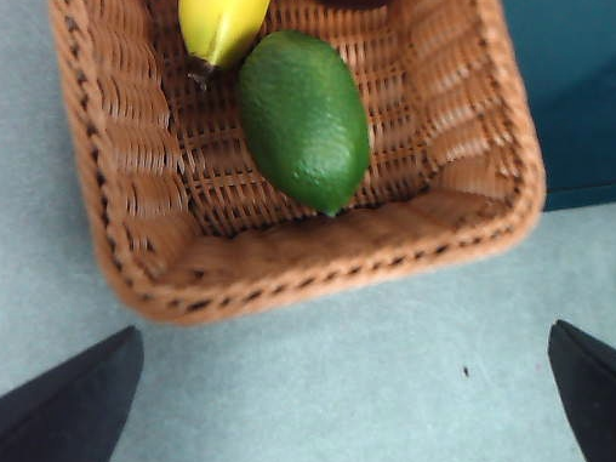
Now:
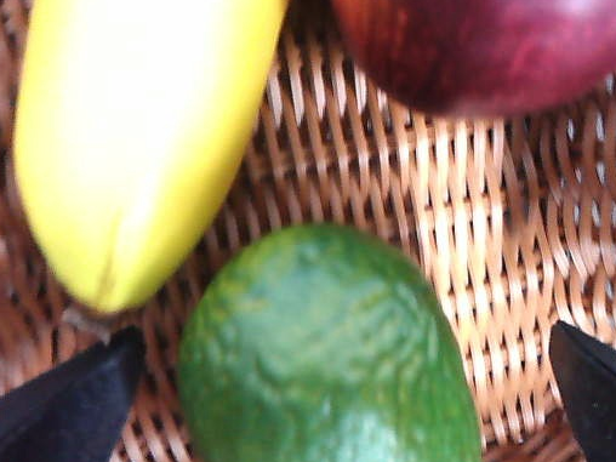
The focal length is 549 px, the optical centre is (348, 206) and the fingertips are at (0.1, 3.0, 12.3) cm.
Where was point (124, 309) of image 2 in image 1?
[217, 64]
